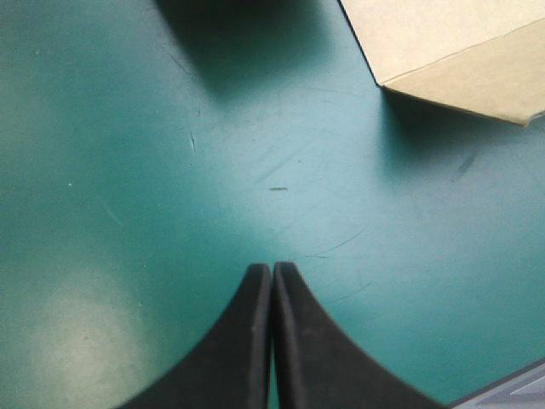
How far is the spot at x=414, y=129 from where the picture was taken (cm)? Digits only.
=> 22.9
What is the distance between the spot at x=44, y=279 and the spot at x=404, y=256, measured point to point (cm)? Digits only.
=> 18.2
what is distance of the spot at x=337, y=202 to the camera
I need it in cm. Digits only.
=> 22.2
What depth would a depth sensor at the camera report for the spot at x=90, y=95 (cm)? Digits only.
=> 22.7
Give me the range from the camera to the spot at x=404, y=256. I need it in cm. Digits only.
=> 21.9
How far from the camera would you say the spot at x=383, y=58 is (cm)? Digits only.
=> 23.4
